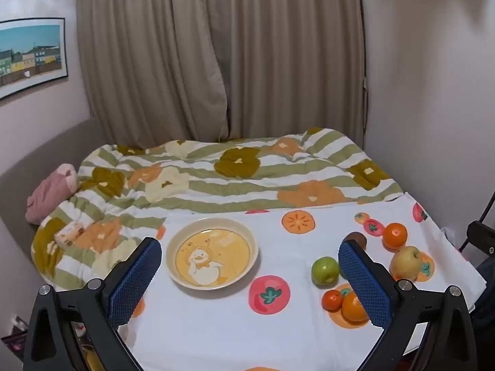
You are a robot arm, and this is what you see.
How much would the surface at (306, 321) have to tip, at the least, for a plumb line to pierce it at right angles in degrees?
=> 0
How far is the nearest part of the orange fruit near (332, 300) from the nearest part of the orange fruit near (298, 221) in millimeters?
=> 179
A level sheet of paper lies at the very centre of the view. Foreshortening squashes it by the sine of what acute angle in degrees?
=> 33
